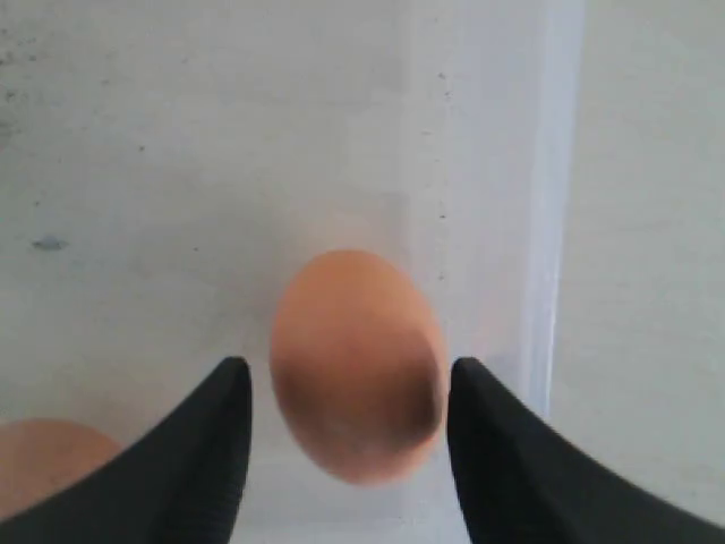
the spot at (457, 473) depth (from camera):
4.4 inches.
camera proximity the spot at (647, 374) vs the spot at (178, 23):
The spot at (178, 23).
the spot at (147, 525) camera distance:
2.5 inches.
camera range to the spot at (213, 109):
5.7 inches.
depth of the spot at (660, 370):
6.8 inches.
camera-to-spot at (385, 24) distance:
5.7 inches.
